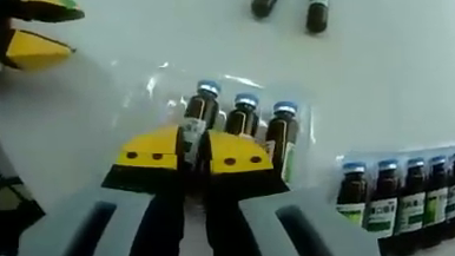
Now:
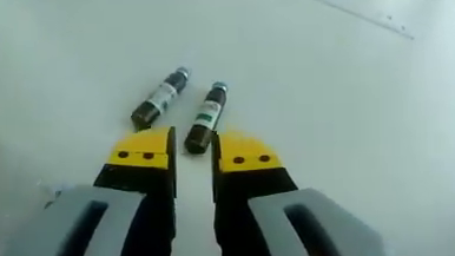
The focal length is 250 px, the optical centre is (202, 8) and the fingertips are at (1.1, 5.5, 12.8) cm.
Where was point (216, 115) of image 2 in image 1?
out of view
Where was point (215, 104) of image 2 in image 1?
out of view
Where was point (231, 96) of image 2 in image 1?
out of view
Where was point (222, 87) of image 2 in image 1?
out of view
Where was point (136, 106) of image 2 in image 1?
out of view
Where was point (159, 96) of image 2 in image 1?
out of view
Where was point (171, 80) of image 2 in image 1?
out of view
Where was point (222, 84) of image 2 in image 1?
out of view
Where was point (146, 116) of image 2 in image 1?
[268, 0]
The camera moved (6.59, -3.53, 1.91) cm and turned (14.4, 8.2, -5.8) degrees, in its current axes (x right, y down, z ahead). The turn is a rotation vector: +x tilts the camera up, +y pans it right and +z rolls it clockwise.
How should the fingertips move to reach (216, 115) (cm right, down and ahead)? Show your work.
In image 1: out of view, so can't triangulate
Estimated depth ≈ 18.4 cm
Right of the camera ≈ 1.1 cm
Down from the camera ≈ 8.4 cm
From the fingertips = (right, down, depth) − fingertips = (1.1, 8.4, 18.4) − (1.1, 5.5, 12.8) = (0.0, 2.9, 5.6) cm
If I closed now, would that point be between the fingertips? no
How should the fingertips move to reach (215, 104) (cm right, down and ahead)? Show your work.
In image 1: out of view, so can't triangulate
Estimated depth ≈ 19.2 cm
Right of the camera ≈ 1.1 cm
Down from the camera ≈ 7.7 cm
From the fingertips = (right, down, depth) − fingertips = (1.1, 7.7, 19.2) − (1.1, 5.5, 12.8) = (0.0, 2.2, 6.4) cm
If I closed now, would that point be between the fingertips? no
